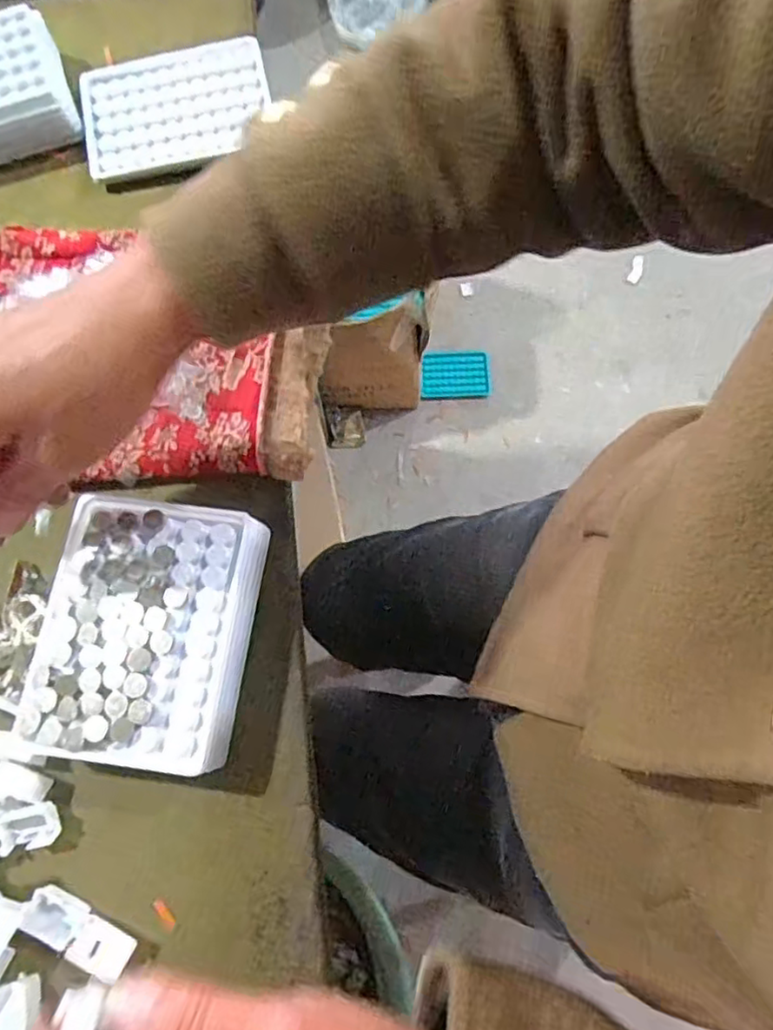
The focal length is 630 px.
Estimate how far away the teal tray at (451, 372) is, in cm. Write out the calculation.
Edge pixels: (421, 376), (490, 376)
Actual size ≈ 12.8 cm
Size in pixels = 490 - 421 = 69 px
Distance = focal length * actual size / size in pixels = 630 * 12.8 / 69 = 116.9 cm
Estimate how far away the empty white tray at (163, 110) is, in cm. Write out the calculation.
Edge pixels: (84, 132), (270, 92)
Actual size ≈ 13.3 cm
Size in pixels = sqrt((270 - 84)^2 + (132 - 92)^2) = 190 px
Distance = focal length * actual size / size in pixels = 630 * 13.3 / 190 = 44.1 cm
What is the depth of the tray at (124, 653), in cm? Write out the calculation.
Edge pixels: (168, 503), (118, 768)
Actual size ≈ 13.9 cm
Size in pixels = sqrt((168 - 118)^2 + (768 - 503)^2) = 270 px
Distance = focal length * actual size / size in pixels = 630 * 13.9 / 270 = 32.4 cm
